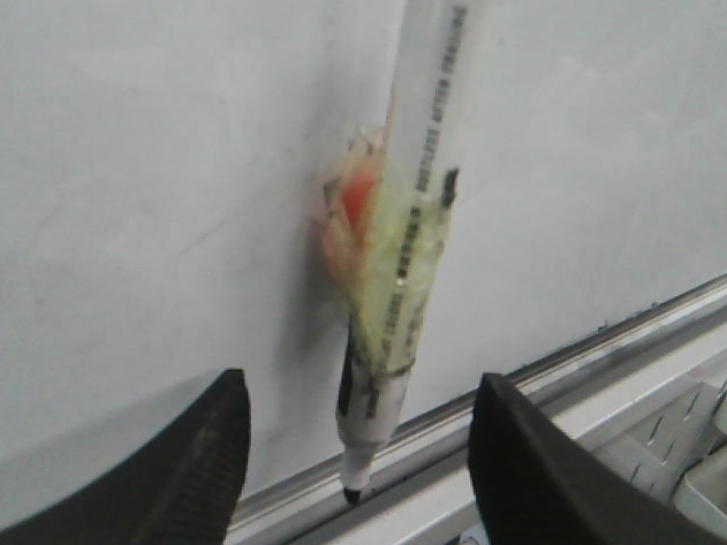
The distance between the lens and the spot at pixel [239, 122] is 106 mm.
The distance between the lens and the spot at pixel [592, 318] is 225 mm.
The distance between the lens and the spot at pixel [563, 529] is 72 mm.
